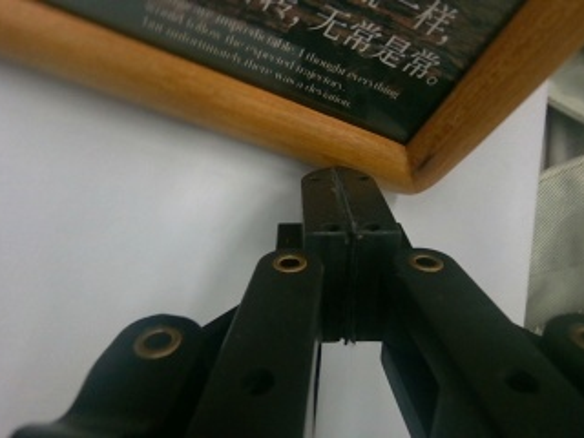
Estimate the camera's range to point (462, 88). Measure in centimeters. It's about 9.4 centimeters away.
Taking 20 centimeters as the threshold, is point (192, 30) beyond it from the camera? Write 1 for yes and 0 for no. 0
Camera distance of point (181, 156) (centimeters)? Roughly 10.5 centimeters.
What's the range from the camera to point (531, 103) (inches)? Estimated at 5.7 inches.
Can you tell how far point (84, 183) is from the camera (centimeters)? Roughly 9.7 centimeters.
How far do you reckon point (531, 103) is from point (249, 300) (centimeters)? Around 13.8 centimeters.
